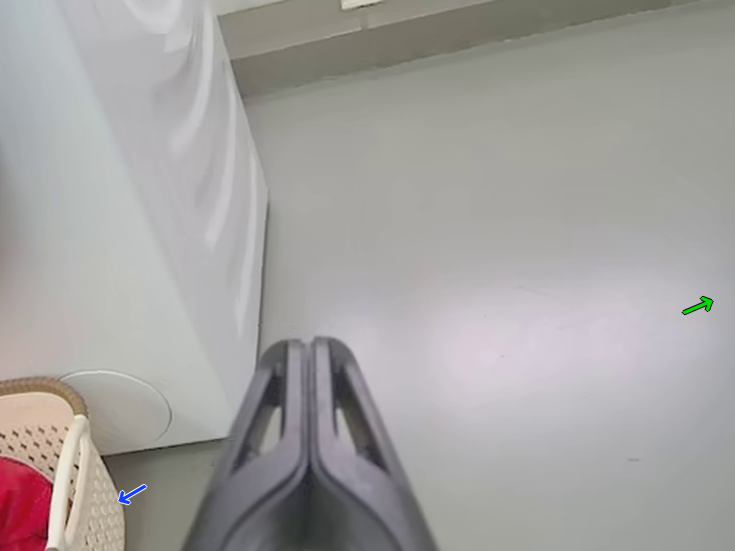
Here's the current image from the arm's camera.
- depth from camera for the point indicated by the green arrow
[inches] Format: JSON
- {"estimate_in": 27.2}
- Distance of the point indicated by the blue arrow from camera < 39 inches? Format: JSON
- {"estimate": true}
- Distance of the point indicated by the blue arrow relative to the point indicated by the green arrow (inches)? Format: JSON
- {"estimate_in": 21.9}
